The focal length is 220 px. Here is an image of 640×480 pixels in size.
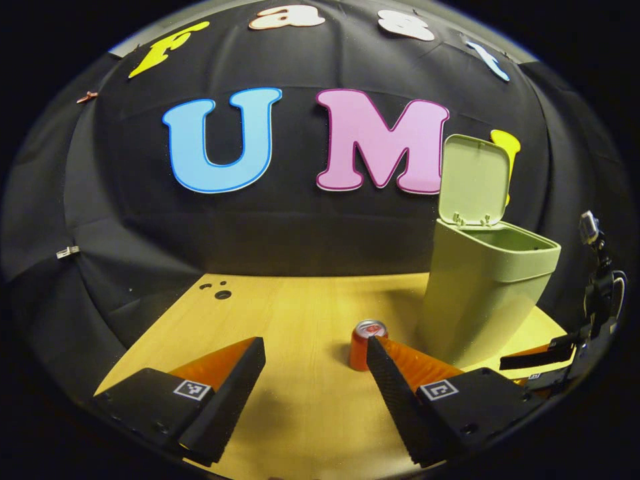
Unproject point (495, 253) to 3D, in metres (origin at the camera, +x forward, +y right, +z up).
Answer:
(0.177, 0.195, -0.014)

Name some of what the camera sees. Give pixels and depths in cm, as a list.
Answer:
- red pop can (361,342): 29.0 cm
- pale green garbage bin (484,293): 19.8 cm
- wooden table (297,313): 51.2 cm

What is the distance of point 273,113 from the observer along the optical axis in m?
0.42

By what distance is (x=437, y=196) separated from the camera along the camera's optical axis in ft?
1.68

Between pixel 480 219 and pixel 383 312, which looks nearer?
pixel 480 219

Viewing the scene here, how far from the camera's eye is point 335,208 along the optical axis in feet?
1.79

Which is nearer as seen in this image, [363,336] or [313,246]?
[363,336]

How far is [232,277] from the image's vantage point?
0.70 meters

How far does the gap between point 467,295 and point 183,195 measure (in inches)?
26.73

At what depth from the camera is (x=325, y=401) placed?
0.841 feet

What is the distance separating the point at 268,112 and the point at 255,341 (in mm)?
525

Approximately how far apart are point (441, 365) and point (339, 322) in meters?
0.41

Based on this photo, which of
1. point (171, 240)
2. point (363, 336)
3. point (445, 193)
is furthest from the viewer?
point (171, 240)

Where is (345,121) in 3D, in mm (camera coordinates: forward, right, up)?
(439, 64, 326)

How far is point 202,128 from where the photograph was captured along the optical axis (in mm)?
414

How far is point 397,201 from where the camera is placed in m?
0.53

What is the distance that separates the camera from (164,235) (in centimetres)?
55.5

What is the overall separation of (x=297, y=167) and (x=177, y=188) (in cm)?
34.4
